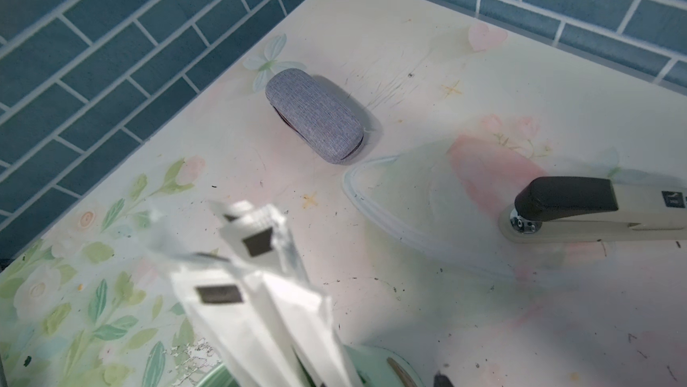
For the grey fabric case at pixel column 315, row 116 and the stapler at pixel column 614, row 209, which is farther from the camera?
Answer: The grey fabric case, by depth.
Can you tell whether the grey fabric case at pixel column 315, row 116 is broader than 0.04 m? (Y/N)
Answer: Y.
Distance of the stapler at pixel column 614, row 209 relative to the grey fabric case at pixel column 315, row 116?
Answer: Straight line: 0.298 m.
